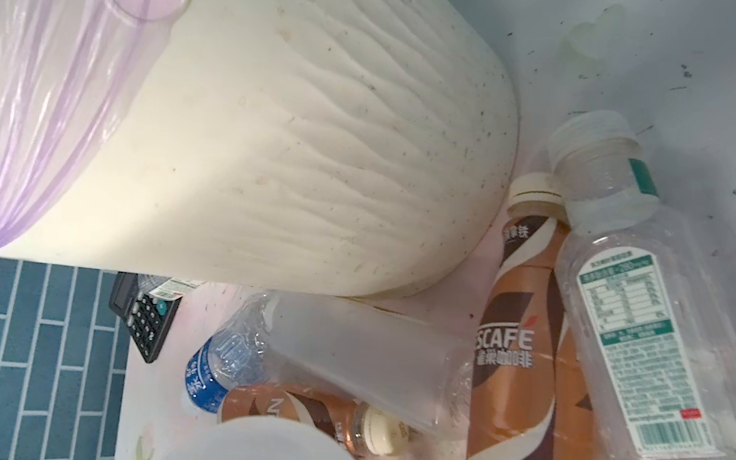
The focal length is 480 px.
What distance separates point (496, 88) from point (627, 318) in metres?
0.16

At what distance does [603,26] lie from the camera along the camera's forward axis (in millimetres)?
326

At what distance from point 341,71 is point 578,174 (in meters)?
0.14

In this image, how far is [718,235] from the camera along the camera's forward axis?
265 mm

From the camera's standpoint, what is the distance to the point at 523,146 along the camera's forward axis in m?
0.35

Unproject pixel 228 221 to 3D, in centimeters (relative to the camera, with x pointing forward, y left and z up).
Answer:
(22.3, 6.7, 0.3)

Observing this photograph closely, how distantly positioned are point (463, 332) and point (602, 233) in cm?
12.9

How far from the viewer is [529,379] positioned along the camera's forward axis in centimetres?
25.0

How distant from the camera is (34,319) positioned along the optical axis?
27.47 inches

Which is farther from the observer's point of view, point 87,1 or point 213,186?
point 213,186

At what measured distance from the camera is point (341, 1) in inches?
8.48

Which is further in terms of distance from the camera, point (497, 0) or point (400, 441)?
point (497, 0)

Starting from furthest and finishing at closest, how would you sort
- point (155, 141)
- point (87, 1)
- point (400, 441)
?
point (400, 441) → point (155, 141) → point (87, 1)

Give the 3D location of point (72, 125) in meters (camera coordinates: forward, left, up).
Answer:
(0.155, 0.103, 0.034)

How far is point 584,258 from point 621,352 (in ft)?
0.14

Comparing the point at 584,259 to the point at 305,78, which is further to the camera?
the point at 584,259

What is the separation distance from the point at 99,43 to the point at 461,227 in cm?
24.0

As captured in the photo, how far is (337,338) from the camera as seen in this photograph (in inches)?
13.60

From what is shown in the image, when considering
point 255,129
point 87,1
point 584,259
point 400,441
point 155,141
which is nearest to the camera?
point 87,1

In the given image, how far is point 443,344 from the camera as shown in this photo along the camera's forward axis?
0.29 meters

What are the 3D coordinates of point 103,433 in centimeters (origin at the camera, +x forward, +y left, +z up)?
(74.2, 43.0, -31.0)

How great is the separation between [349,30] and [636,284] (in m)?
0.16

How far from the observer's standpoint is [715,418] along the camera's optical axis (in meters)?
0.20
